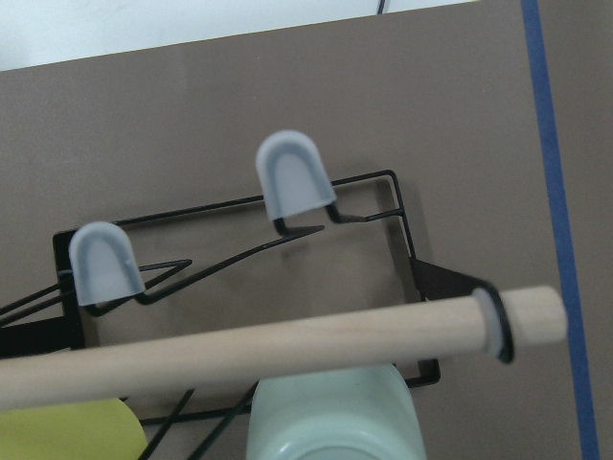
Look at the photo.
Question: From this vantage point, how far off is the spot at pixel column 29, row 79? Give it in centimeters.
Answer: 31.9 centimeters

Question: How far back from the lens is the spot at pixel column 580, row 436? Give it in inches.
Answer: 10.7 inches

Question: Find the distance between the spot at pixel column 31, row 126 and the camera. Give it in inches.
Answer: 12.5 inches

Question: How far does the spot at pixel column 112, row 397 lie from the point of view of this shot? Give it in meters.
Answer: 0.116 meters

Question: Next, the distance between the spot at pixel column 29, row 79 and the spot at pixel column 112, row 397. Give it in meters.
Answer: 0.295 meters

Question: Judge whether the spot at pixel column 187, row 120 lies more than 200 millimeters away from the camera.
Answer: Yes

